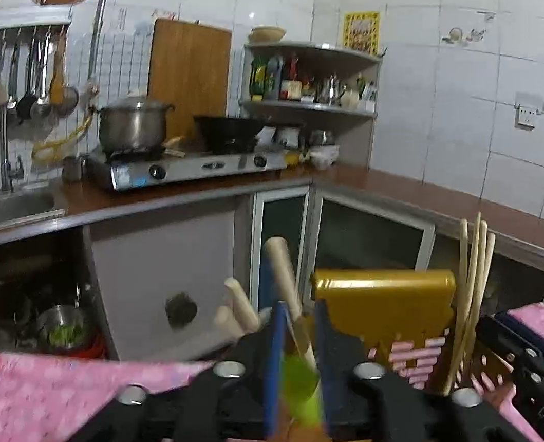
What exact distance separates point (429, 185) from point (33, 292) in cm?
178.8

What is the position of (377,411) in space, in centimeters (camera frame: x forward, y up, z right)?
(6.1, -4.4, 2.4)

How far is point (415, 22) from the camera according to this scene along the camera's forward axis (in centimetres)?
134.7

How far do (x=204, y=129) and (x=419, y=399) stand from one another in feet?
4.196

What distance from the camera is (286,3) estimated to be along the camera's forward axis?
1632 mm

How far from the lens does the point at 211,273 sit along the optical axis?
1177mm

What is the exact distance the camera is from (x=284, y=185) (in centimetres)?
122.6

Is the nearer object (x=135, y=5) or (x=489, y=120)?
(x=135, y=5)

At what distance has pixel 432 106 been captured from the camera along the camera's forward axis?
140.8 centimetres

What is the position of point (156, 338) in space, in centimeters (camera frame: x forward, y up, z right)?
(106.4, -42.7, -43.4)

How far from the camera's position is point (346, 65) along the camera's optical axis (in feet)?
5.332

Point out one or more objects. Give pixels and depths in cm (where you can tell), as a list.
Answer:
- pot (134, 126): 92.4 cm
- yellow-brown utensil holder (381, 311): 19.5 cm
- wooden handle (282, 269)

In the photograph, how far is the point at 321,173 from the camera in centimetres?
141.8

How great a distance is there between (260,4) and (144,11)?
0.709 metres

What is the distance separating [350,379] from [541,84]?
64.79 inches

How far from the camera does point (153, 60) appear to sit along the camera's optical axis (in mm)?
1225

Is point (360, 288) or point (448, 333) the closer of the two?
point (360, 288)

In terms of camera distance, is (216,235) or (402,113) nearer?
(216,235)
